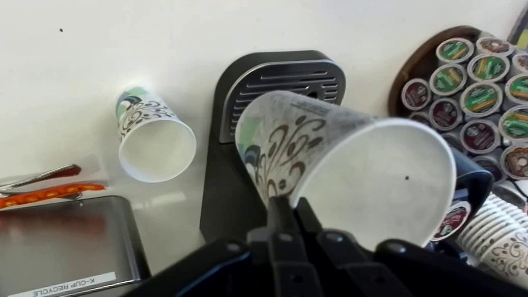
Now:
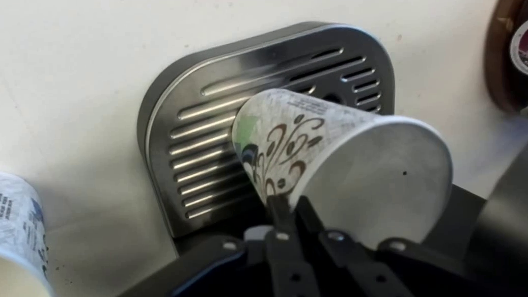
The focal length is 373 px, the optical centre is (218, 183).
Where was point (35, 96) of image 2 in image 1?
[179, 54]
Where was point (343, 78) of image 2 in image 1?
[322, 86]
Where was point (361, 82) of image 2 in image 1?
[329, 89]
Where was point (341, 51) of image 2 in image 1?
[326, 73]
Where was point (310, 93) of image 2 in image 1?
[305, 89]
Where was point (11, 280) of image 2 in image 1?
[155, 143]
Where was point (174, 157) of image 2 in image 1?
[235, 103]
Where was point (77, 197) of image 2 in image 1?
[173, 109]
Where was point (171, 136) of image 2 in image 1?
[238, 93]
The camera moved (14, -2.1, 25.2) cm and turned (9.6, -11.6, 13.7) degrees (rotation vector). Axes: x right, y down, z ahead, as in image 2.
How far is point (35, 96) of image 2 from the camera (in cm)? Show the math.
Same point in image 1: (179, 54)
Lens distortion: small
Corrected for the turn = (179, 54) rotated by (-9.6, 11.6, -13.7) degrees = (233, 124)
Parallax in x = 233 − 35 = 198 px
Pixels from centre = 233 − 218 = 15 px
Depth = (focal length × move right − pixels from centre × move ahead) ÷ parallax = (373 × 14 − 15 × 25.2) ÷ 198 = (5222 − 378) ÷ 198 = 4844 ÷ 198 = 24.5 cm
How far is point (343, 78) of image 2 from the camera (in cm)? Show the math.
Same point in image 1: (322, 86)
Lens distortion: small
Corrected for the turn = (322, 86) rotated by (-9.6, 11.6, -13.7) degrees = (383, 114)
Parallax in x = 383 − 343 = 40 px
Pixels from centre = 383 − 218 = 165 px
Depth = (focal length × move right − pixels from centre × move ahead) ÷ parallax = (373 × 14 − 165 × 25.2) ÷ 40 = (5222 − 4158) ÷ 40 = 1064 ÷ 40 = 26.6 cm
